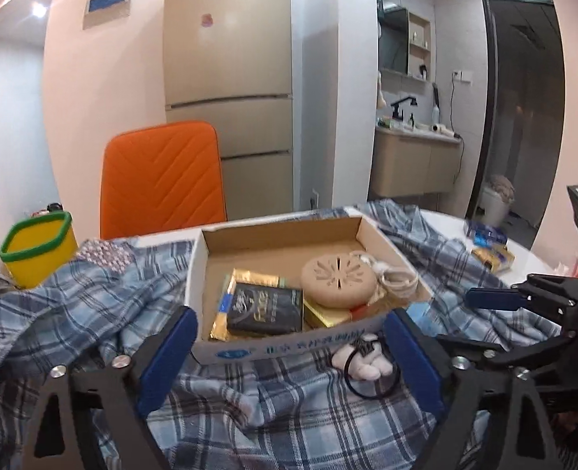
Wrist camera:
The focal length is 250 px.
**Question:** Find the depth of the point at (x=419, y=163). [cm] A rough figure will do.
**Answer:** 138

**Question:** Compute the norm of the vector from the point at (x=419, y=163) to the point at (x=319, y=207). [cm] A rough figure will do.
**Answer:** 70

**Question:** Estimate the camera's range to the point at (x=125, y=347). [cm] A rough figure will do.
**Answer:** 19

